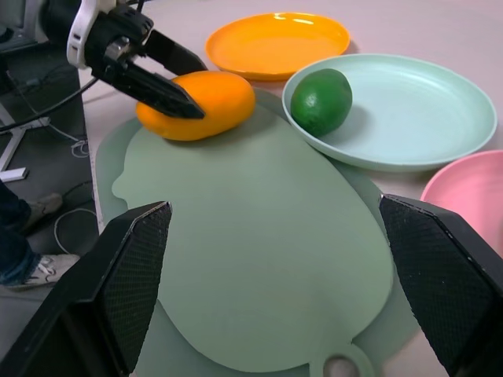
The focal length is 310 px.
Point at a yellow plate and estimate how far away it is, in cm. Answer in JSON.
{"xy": [277, 44], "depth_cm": 46.3}
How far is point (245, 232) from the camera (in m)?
0.23
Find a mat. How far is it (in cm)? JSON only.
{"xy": [259, 267], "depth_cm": 21.1}
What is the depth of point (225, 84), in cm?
28.9
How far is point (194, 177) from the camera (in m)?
0.28
